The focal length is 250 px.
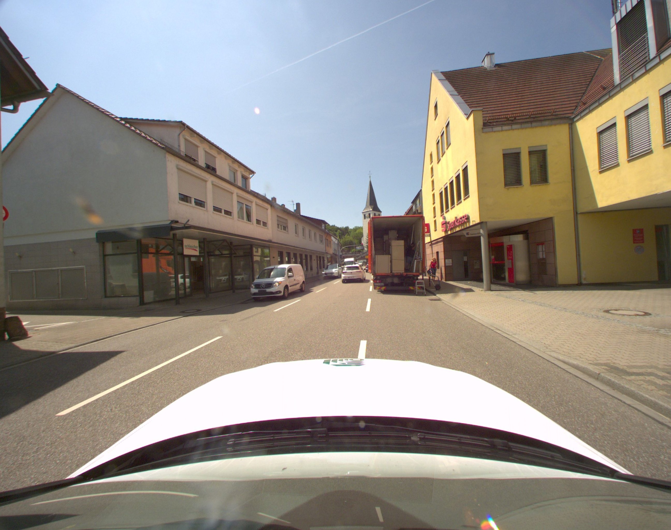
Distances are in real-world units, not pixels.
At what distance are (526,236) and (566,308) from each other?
716cm

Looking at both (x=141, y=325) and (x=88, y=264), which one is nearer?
(x=141, y=325)

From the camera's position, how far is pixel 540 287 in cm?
1105

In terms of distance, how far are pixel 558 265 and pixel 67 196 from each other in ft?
75.2

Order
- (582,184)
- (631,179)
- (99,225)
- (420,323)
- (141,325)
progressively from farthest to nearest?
(99,225)
(582,184)
(631,179)
(141,325)
(420,323)

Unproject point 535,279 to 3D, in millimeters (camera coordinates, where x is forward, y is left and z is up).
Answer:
(12325, -9567, -779)

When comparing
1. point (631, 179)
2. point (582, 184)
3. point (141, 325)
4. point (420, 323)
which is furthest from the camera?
point (582, 184)

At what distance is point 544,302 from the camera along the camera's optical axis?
7937mm

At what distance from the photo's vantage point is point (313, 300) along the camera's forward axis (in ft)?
36.6

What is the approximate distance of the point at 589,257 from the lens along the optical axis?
10.7 meters

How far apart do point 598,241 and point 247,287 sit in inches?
768

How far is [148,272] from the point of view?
12.1 metres

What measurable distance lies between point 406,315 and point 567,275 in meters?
8.60

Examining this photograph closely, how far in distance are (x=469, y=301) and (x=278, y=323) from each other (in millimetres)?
6891

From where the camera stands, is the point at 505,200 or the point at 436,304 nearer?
the point at 436,304

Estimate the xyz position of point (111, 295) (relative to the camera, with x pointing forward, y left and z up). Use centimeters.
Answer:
(1210, 1101, -154)

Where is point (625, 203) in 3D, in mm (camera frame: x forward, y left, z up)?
(9317, -10584, 2195)

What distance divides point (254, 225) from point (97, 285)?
358 inches

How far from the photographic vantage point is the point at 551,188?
35.6ft

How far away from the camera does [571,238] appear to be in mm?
10760

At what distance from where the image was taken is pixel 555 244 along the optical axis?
10782 mm

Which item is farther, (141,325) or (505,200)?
(505,200)

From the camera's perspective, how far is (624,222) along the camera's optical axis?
10.5 metres
